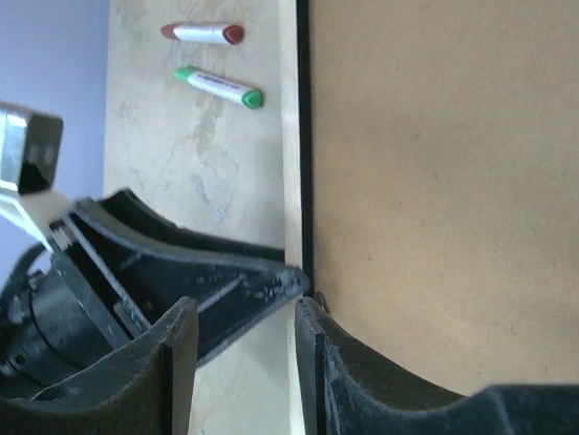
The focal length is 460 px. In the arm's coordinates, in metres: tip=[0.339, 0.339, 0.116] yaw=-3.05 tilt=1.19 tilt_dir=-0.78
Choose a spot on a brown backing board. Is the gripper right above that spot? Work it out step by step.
Brown backing board: at (499, 107)
Spot straight below the gripper: (439, 281)
Offset right in the image ≈ 0.025 m
Offset up in the image ≈ 0.070 m
Image right, in the arm's axes = (cos(yaw), sin(yaw)) = (cos(-3.05), sin(-3.05)) = (-0.996, -0.091)
Image up, in the arm's axes = (-sin(yaw), cos(yaw)) = (0.091, -0.996)
Move = offset right × image right + offset up × image up = 0.025 × (-0.996, -0.091) + 0.070 × (0.091, -0.996) = (-0.019, -0.072) m
New position = tip + move = (0.339, 0.339) + (-0.019, -0.072) = (0.320, 0.267) m
Distance to move = √((-0.019)² + (-0.072)²) = 0.074 m
Lined up (within 0.02 m)? 0.074 ≥ 0.02, so no
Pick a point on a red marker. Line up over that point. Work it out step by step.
Red marker: at (191, 32)
Spot straight below the gripper: (439, 281)
Offset right in the image ≈ -0.214 m
Offset up in the image ≈ 0.170 m
Image right, in the arm's axes = (cos(yaw), sin(yaw)) = (cos(-3.05), sin(-3.05)) = (-0.996, -0.091)
Image up, in the arm's axes = (-sin(yaw), cos(yaw)) = (0.091, -0.996)
Move = offset right × image right + offset up × image up = -0.214 × (-0.996, -0.091) + 0.170 × (0.091, -0.996) = (0.229, -0.150) m
New position = tip + move = (0.339, 0.339) + (0.229, -0.150) = (0.568, 0.189) m
Distance to move = √(0.229² + (-0.150)²) = 0.274 m
Lined up before the move (within 0.02 m)? 0.274 ≥ 0.02, so no
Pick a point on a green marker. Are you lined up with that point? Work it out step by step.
Green marker: at (243, 95)
Spot straight below the gripper: (439, 281)
Offset right in the image ≈ -0.141 m
Offset up in the image ≈ 0.107 m
Image right, in the arm's axes = (cos(yaw), sin(yaw)) = (cos(-3.05), sin(-3.05)) = (-0.996, -0.091)
Image up, in the arm's axes = (-sin(yaw), cos(yaw)) = (0.091, -0.996)
Move = offset right × image right + offset up × image up = -0.141 × (-0.996, -0.091) + 0.107 × (0.091, -0.996) = (0.150, -0.094) m
New position = tip + move = (0.339, 0.339) + (0.150, -0.094) = (0.489, 0.245) m
Distance to move = √(0.150² + (-0.094)²) = 0.177 m
Lined up (within 0.02 m)? 0.177 ≥ 0.02, so no
